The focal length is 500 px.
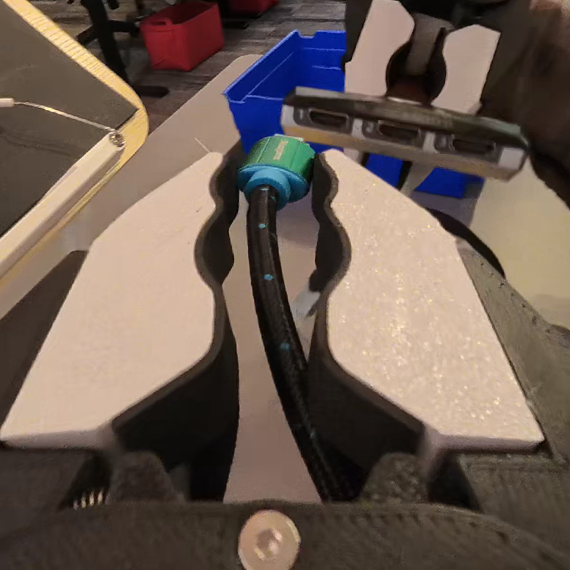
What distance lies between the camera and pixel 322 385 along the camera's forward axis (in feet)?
0.256

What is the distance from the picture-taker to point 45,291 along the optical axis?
0.084 metres

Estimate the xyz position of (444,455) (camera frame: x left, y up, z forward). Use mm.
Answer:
(-20, -20, 67)

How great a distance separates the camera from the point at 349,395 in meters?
0.072

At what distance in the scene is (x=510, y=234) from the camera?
48.4cm

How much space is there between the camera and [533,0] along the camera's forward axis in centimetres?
29.4

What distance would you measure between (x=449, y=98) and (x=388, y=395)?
206 mm

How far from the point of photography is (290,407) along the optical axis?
0.317 feet

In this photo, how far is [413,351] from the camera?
7.6cm

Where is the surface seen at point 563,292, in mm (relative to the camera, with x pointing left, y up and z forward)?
(-235, -1, 431)

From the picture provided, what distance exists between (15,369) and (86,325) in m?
0.011

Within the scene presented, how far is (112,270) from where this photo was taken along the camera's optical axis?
0.088m

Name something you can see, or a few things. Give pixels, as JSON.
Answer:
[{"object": "blue bin", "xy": [282, 84]}, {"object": "black braided cable", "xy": [272, 301]}]

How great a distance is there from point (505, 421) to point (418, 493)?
16mm
